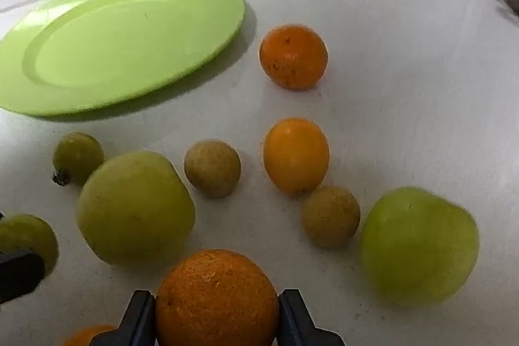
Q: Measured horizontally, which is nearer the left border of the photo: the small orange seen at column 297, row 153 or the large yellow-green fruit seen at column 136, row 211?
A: the large yellow-green fruit
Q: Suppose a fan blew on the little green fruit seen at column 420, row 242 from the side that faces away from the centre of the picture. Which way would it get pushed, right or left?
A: left
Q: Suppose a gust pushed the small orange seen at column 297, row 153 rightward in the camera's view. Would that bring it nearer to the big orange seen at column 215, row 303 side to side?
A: no
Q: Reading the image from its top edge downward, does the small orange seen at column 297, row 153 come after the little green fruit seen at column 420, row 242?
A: no
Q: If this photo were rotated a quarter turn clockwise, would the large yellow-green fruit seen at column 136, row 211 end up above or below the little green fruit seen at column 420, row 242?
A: above
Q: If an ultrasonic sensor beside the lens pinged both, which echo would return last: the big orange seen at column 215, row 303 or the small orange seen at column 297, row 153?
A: the small orange
